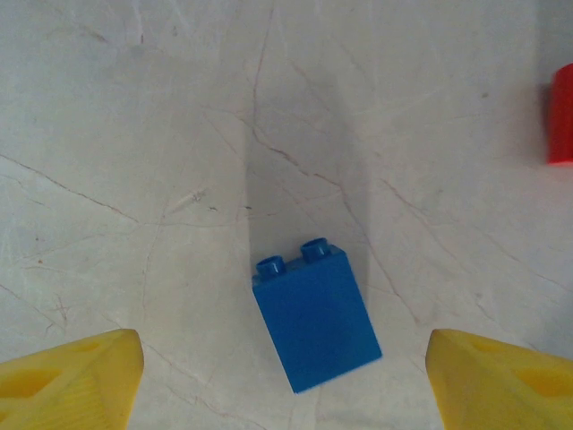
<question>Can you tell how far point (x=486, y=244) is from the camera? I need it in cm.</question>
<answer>About 13.2 cm.</answer>
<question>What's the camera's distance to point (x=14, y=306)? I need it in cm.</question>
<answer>About 11.6 cm.</answer>
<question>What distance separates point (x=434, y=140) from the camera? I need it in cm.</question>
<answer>About 12.7 cm.</answer>
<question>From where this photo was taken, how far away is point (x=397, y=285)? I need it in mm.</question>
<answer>About 129 mm.</answer>
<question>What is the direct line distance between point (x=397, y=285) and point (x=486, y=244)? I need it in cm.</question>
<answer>About 3.8 cm.</answer>
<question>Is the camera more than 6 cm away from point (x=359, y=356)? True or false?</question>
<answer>True.</answer>
